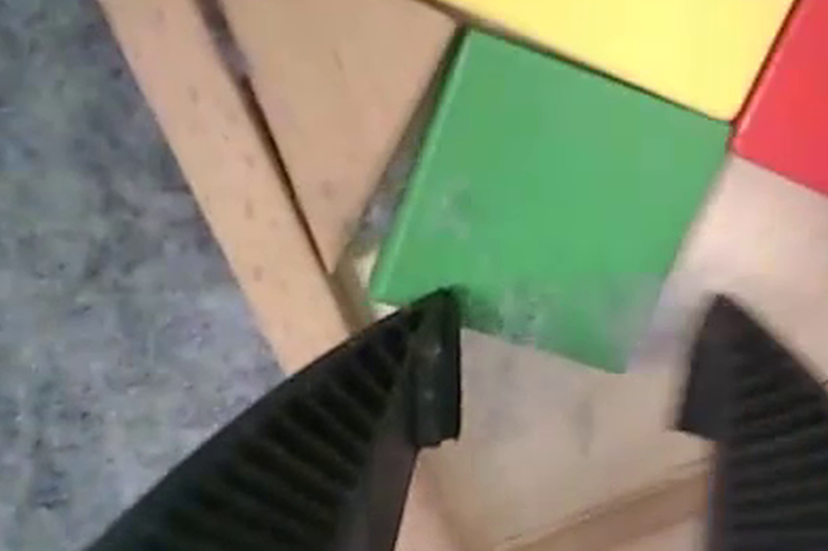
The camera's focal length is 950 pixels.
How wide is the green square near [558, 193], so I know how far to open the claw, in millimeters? 37 millimeters.
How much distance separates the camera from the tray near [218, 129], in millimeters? 112 millimeters.
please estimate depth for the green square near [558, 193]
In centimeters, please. 12.1 centimeters.
